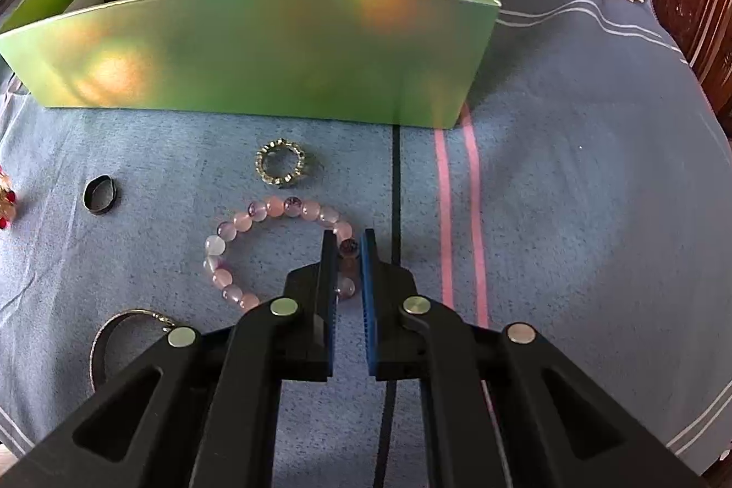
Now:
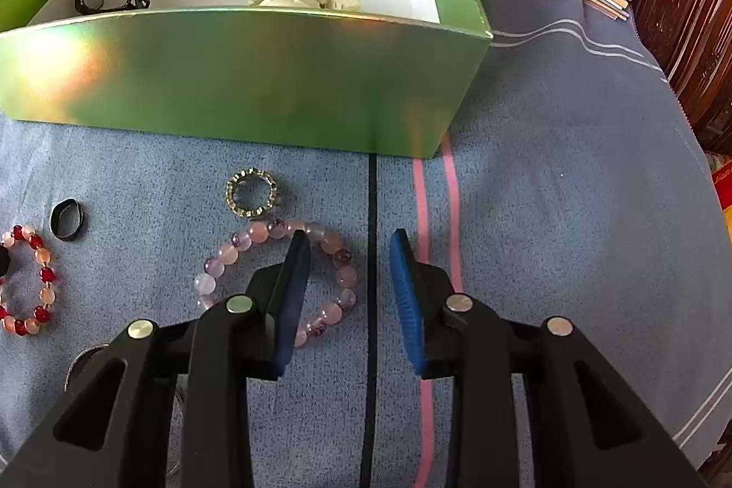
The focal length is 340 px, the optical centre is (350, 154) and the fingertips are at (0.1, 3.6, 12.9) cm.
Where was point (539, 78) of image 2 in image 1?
[556, 56]
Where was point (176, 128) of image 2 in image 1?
[209, 106]
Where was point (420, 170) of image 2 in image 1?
[441, 140]
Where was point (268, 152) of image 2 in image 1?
[296, 125]
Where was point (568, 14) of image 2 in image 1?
out of view
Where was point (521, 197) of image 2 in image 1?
[540, 167]
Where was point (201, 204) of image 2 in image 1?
[231, 175]
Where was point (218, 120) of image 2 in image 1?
[250, 98]
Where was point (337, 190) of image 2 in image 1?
[362, 159]
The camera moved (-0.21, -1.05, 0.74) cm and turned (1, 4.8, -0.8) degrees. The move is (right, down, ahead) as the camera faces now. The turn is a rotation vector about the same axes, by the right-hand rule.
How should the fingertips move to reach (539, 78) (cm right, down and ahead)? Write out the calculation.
Match in image 1: (556, 56)
Lens distortion: too large to triangulate
Estimated depth ≈ 19.2 cm
Right of the camera ≈ 12.3 cm
Down from the camera ≈ -4.9 cm
Offset = (right, down, depth) - fingertips = (12.3, -4.9, 19.2) - (0.1, 3.6, 12.9) = (12.2, -8.5, 6.3) cm
Would closing now pinch that exact spot? no
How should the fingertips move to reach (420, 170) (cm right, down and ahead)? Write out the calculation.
Match in image 1: (441, 140)
Lens distortion: small
Corrected for the turn = (441, 140) rotated by (-1, -4.8, 0.8) degrees = (411, 147)
Disparity in y = 147 - 170 = -23 px
Pixels from centre = 147 - 154 = -7 px
Depth = (focal length * move down - pixels from centre * move ahead) / disparity = (340 * (-1.05) - (-7) * 0.74) / (-23) = (-357 - (-5.18)) / (-23) = -351.82 / (-23) = 15.3 cm
Right of the camera = (x - centre x) * depth / focal length = (420 - 350) * 15.3 / 340 = 3.1 cm
Down from the camera = (y - centre y) * depth / focal length = (170 - 154) * 15.3 / 340 = 0.7 cm
Offset = (right, down, depth) - fingertips = (3.1, 0.7, 15.3) - (0.1, 3.6, 12.9) = (3.0, -2.9, 2.4) cm
Would closing now pinch that exact spot? no
